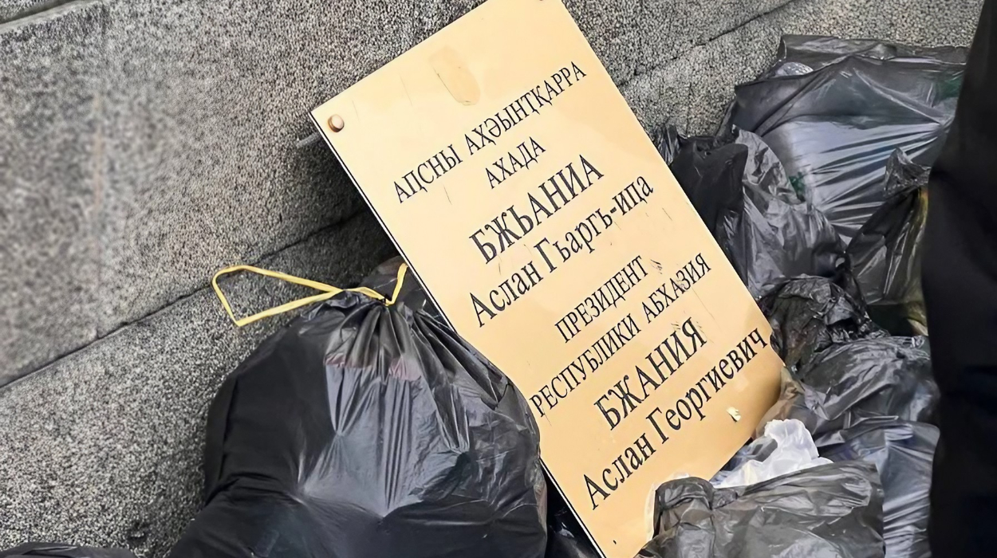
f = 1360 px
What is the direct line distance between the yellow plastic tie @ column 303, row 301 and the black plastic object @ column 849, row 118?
0.91 m.
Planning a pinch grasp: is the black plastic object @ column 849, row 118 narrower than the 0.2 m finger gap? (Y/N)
N.
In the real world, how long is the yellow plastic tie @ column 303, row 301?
0.19 m.
